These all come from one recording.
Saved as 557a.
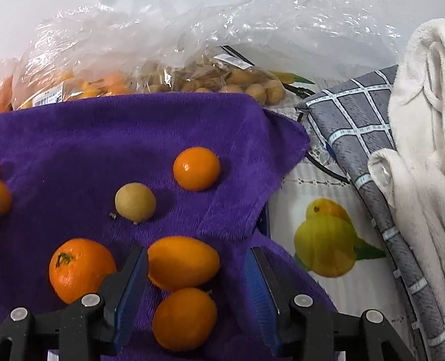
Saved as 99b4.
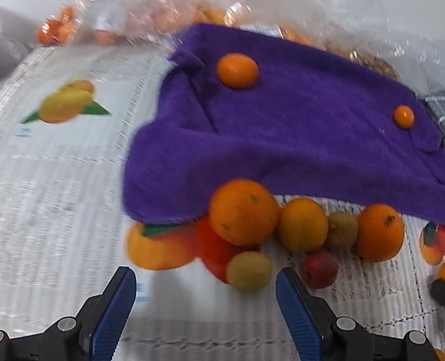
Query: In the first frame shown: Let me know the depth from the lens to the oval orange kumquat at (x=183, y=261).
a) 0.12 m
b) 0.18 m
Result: a)
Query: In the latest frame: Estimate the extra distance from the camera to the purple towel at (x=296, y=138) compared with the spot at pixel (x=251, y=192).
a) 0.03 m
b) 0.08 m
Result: b)
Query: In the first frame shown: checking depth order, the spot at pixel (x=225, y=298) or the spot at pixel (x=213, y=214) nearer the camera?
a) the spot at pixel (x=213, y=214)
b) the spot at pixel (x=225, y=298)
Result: b)
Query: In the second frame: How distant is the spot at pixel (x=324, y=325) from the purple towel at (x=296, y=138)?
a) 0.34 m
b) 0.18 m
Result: b)
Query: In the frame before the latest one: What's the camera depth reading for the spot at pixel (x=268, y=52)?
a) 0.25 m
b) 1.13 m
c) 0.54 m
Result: a)
